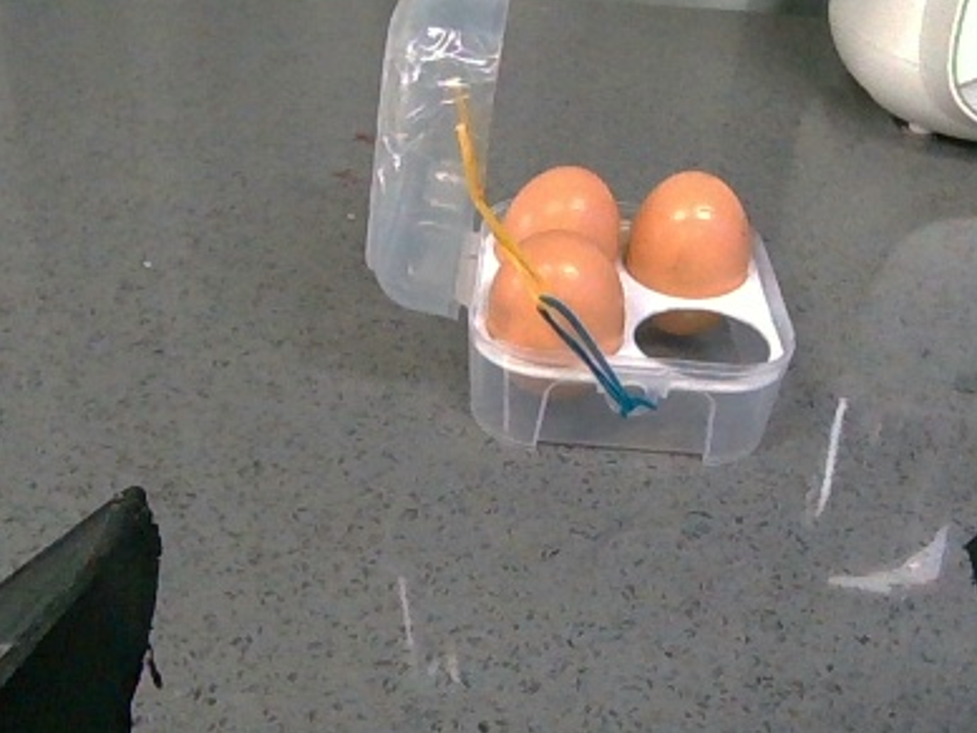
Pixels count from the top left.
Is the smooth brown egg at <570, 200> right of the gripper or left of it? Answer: right
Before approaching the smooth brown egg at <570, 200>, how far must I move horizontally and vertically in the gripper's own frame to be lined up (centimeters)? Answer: 2.2 to the right; 6.3 down
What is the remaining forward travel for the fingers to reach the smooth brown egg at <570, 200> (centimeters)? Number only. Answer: 22.7
